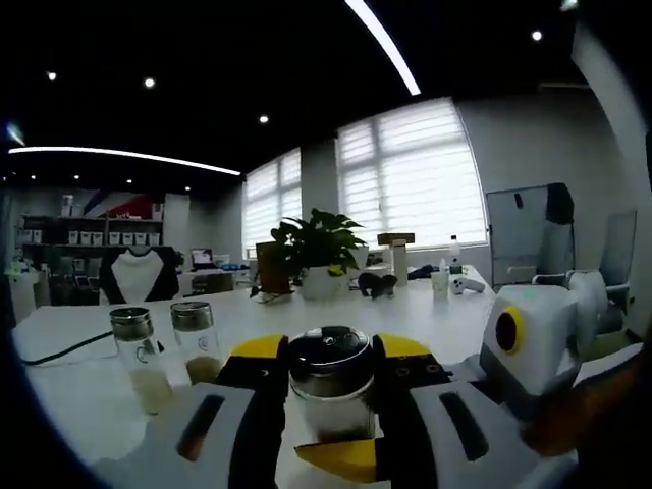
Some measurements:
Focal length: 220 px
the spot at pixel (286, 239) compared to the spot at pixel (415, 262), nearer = spot at pixel (286, 239)
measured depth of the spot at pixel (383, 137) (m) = 2.38
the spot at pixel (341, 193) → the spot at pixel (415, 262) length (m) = 1.27
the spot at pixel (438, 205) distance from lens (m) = 2.03
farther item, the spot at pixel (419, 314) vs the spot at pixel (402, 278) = spot at pixel (402, 278)
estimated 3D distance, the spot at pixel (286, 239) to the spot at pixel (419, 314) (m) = 0.62
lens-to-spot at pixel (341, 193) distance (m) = 2.72
